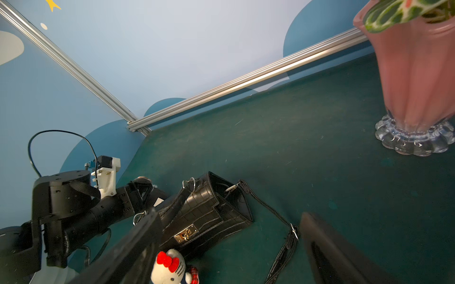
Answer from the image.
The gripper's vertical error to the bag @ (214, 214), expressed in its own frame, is 5.9 inches down.
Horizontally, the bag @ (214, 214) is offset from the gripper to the left.
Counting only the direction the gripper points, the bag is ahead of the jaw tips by 5.0 inches.
